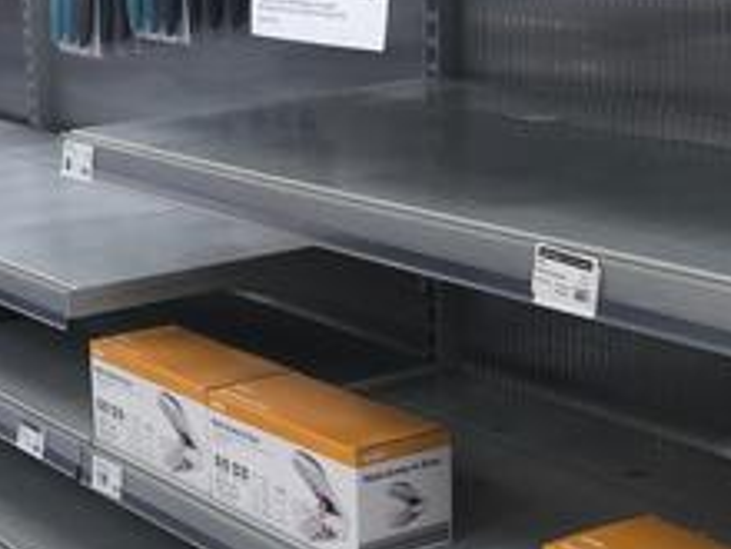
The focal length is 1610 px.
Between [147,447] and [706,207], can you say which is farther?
[147,447]

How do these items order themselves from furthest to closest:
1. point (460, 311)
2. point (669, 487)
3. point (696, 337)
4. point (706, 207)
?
point (460, 311) > point (669, 487) > point (706, 207) > point (696, 337)

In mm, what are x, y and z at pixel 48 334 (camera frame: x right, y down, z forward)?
(-518, 98, 2609)

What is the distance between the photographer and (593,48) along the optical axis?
2.10 meters

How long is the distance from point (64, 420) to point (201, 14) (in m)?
0.62

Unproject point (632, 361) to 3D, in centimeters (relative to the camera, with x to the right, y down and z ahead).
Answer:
(34, 11, 208)

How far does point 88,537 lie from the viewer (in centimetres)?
235

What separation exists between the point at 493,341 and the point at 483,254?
816 mm

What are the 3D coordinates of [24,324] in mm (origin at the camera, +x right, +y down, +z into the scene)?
(-567, 84, 2657)

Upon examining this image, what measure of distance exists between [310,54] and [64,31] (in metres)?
0.40

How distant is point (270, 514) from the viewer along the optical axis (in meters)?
1.83

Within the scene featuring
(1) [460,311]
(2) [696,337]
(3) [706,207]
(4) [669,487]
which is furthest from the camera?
(1) [460,311]

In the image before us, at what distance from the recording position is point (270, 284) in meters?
2.29

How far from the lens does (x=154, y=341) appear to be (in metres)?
2.11

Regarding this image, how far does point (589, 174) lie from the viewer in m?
1.74

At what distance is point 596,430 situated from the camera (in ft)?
6.84

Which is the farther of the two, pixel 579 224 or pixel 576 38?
pixel 576 38

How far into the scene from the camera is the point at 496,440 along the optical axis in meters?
2.05

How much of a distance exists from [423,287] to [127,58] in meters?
0.85

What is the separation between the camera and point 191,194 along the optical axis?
1837mm

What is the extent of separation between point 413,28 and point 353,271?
1.24 ft

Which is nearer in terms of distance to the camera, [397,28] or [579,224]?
[579,224]

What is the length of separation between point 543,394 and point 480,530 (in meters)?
0.44
